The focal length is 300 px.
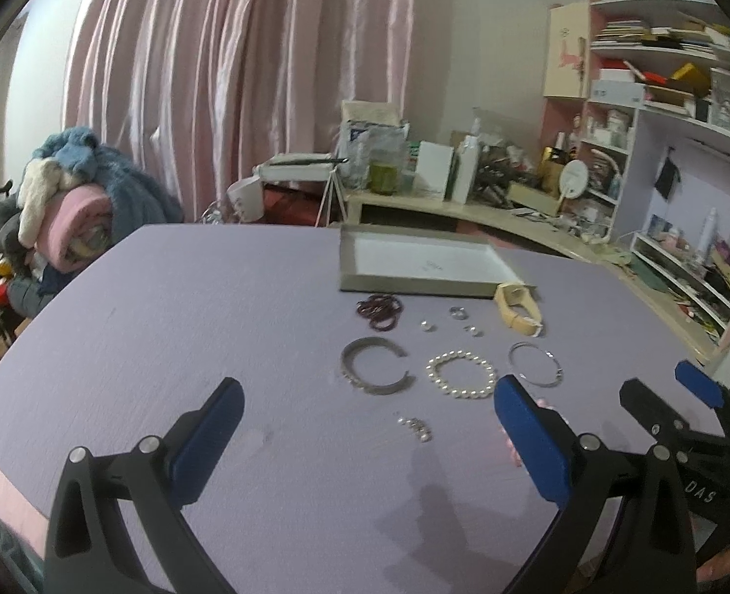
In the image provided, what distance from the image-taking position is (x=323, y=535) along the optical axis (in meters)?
0.144

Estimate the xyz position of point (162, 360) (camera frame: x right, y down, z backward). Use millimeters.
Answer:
(-202, 63, -246)

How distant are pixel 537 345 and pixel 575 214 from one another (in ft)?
3.210

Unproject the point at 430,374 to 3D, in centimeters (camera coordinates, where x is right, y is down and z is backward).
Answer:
(6.1, 7.3, -26.9)

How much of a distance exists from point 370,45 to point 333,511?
132.1cm

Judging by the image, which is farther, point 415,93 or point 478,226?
point 415,93

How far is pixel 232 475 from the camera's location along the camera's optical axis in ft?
0.558

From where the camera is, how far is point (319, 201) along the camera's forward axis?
96.1cm

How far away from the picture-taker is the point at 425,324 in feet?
1.090

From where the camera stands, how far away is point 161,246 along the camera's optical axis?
17.85 inches

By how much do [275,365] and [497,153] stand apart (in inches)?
46.79

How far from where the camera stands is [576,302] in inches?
17.03

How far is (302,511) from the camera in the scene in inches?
6.18

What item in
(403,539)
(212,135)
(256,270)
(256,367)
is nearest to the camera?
(403,539)

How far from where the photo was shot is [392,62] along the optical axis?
893mm

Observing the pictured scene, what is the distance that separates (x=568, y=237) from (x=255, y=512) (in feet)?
3.590

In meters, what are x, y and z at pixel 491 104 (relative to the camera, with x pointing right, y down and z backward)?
(0.547, -0.842, -1.033)

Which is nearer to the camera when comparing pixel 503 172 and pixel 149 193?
pixel 149 193

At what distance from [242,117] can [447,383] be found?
1.124 metres

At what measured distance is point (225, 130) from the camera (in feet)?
2.981

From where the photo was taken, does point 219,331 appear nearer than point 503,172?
Yes

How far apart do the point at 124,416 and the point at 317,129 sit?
3.693 feet

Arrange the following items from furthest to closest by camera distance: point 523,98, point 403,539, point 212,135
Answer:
point 523,98, point 212,135, point 403,539
